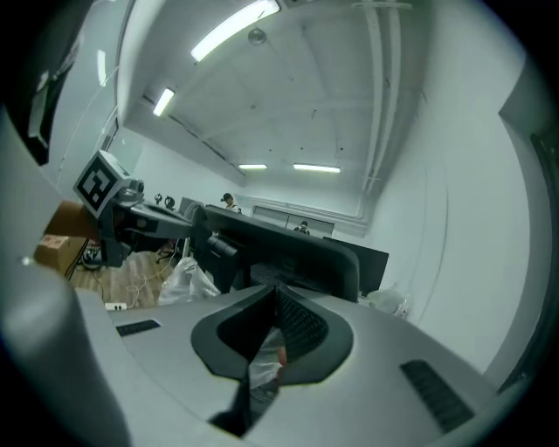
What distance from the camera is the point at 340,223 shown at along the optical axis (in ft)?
13.74

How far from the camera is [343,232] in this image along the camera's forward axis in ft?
13.48

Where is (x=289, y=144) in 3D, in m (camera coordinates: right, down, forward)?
(0.254, -2.137, 3.367)

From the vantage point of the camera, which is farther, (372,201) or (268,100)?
(372,201)

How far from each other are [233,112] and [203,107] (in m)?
0.86

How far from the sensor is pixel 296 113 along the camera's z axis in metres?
2.23

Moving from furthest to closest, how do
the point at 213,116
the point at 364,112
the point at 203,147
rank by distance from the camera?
the point at 203,147
the point at 213,116
the point at 364,112

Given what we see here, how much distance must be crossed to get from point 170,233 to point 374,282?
1.40 m

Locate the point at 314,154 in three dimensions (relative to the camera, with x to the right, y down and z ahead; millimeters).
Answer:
(982, -1916, 3466)

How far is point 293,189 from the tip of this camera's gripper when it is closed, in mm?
4823

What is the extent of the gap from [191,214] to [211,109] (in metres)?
3.15

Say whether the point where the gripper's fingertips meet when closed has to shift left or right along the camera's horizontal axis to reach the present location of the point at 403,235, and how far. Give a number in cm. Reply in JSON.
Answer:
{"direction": "right", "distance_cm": 140.0}

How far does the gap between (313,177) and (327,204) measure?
3.551ft

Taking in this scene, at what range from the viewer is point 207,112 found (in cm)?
262.3

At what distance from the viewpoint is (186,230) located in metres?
0.19

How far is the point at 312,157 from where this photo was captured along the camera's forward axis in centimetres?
367.2

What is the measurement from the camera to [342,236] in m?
4.10

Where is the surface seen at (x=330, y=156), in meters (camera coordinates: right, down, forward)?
(1.394, -1.795, 3.330)

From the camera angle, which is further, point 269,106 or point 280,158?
point 280,158

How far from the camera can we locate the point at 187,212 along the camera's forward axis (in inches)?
47.65

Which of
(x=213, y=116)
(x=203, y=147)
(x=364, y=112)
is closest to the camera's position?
(x=364, y=112)

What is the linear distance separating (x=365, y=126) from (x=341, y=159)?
1312 millimetres

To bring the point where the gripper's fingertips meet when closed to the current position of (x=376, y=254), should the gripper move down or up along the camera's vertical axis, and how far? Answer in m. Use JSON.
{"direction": "down", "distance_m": 0.243}

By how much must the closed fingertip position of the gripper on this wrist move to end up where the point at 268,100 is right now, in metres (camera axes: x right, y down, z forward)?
(-0.227, -2.440, 1.968)

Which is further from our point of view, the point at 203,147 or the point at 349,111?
the point at 203,147

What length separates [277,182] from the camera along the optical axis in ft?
16.74

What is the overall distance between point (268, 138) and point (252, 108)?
1.02m
